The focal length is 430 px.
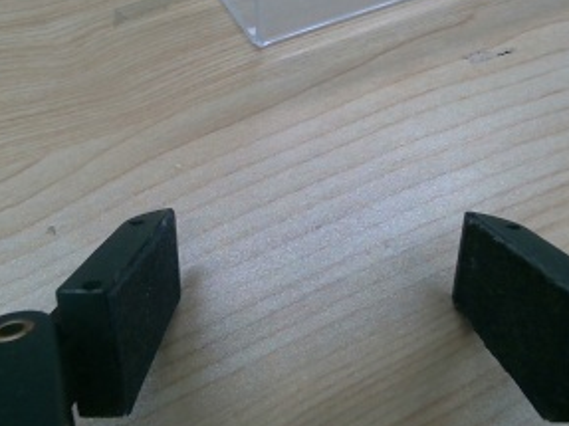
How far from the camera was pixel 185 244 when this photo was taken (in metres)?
0.15

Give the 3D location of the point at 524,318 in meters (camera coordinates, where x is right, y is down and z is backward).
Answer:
(0.049, 0.022, -0.088)

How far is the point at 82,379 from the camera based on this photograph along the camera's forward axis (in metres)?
0.07

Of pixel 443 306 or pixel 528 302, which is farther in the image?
pixel 443 306

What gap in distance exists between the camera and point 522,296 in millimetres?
89

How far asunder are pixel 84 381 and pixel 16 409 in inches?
0.87

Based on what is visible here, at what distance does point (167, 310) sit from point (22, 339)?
4.3cm

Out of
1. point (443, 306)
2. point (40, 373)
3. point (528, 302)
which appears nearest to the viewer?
point (40, 373)

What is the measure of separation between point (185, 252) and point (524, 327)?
10.6 centimetres

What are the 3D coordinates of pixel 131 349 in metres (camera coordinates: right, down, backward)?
(-0.029, 0.026, -0.080)

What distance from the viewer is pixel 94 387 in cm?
7.5

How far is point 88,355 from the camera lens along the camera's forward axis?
73 millimetres

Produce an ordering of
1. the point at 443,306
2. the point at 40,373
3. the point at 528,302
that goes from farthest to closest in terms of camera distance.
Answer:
1. the point at 443,306
2. the point at 528,302
3. the point at 40,373

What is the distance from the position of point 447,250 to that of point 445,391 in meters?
0.05

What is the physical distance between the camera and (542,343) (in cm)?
8.4

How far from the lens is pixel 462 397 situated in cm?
13.3

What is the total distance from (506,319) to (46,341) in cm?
9.0

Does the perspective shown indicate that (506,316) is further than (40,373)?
Yes

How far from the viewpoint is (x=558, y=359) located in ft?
0.26

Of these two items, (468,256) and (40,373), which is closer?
(40,373)

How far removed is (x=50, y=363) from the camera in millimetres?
60

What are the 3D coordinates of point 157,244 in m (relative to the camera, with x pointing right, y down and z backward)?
(-0.028, 0.007, -0.095)
